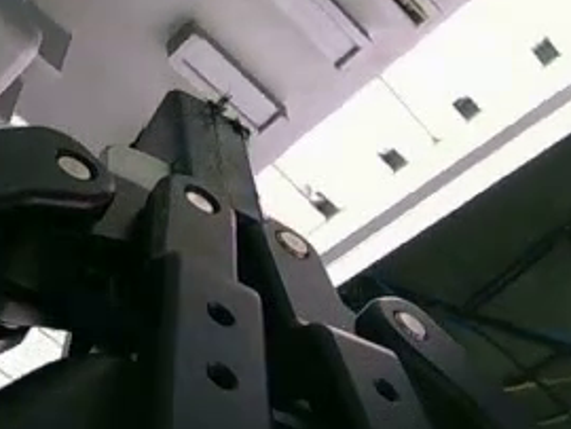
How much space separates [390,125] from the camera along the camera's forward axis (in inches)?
15.70

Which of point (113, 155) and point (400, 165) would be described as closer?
point (113, 155)

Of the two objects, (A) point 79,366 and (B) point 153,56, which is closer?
(A) point 79,366

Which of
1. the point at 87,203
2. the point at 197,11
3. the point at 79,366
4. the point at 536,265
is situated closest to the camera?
the point at 79,366

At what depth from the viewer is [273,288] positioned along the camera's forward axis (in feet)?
0.385

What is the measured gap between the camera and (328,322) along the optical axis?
0.116 metres

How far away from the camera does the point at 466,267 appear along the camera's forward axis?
4.795 ft

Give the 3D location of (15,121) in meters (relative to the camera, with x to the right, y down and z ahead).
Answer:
(-0.122, -0.042, 0.365)

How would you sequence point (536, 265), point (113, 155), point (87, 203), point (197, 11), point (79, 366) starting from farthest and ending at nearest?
1. point (536, 265)
2. point (197, 11)
3. point (113, 155)
4. point (87, 203)
5. point (79, 366)

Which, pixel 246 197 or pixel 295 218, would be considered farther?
pixel 295 218

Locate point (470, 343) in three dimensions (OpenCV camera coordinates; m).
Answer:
(0.312, 0.222, 1.528)

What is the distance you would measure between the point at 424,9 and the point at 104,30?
0.424ft

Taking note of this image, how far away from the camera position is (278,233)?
0.132 meters

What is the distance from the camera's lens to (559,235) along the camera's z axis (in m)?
1.434

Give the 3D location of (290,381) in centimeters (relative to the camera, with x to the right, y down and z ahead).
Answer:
(0.0, 2.1, 10.6)

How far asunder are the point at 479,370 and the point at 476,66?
287mm

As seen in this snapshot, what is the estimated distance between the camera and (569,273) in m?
1.490

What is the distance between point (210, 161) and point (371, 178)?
0.904ft

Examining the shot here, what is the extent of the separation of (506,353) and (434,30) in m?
1.266

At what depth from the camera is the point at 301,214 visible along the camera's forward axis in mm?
421

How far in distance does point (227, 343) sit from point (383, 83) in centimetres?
30.9

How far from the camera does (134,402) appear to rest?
0.272 feet
